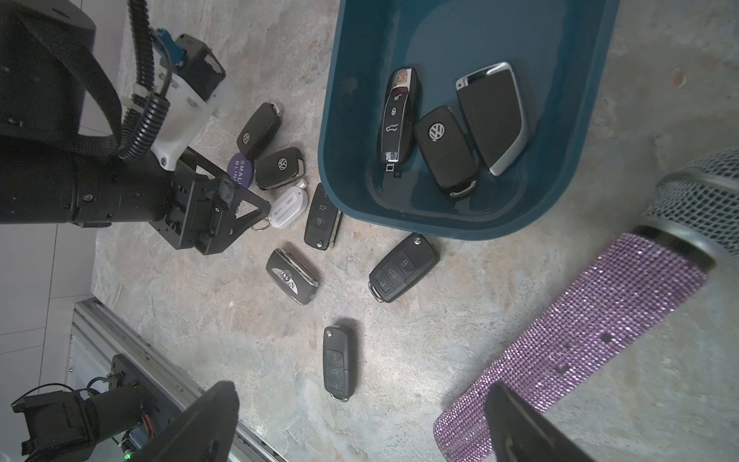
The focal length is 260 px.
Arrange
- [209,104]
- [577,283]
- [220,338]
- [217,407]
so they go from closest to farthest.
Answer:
[217,407] → [577,283] → [209,104] → [220,338]

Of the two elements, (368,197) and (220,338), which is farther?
(220,338)

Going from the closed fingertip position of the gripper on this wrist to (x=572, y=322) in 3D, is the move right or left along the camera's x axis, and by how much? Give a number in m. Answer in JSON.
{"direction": "right", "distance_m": 0.129}

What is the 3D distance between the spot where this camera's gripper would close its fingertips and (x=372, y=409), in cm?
19.4

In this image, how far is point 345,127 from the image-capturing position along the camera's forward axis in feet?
0.737

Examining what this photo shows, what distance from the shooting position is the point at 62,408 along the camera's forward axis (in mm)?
356

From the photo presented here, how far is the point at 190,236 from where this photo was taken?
0.801 feet

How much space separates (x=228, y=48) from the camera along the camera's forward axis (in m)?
0.366

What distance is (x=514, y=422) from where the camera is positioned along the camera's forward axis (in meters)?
0.077

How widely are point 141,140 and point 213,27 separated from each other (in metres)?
0.317

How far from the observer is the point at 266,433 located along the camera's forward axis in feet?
1.051

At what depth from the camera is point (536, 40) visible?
0.657 feet

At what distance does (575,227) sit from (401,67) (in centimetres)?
19.6

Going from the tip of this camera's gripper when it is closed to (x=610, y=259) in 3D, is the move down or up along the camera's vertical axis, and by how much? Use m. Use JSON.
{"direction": "up", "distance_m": 0.041}

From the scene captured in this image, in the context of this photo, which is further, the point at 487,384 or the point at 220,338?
the point at 220,338

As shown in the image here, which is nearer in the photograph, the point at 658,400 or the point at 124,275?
the point at 658,400

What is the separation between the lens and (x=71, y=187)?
18.0 centimetres

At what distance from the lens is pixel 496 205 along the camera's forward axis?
0.210 metres

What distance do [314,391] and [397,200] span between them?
8.46 inches

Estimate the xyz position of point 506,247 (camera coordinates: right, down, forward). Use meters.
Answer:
(0.118, 0.004, 0.207)

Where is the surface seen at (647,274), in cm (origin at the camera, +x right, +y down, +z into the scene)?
(15.6, 1.6, 14.0)

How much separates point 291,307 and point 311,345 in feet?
0.157

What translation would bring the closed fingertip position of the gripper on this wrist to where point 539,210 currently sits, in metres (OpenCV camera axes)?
(0.098, -0.067, 0.047)

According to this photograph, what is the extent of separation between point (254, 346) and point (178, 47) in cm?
29.5

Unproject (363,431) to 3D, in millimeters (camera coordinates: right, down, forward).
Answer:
(4, 178, 262)

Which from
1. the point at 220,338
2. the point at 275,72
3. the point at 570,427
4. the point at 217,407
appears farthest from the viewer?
the point at 220,338

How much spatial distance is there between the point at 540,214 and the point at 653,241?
0.063 meters
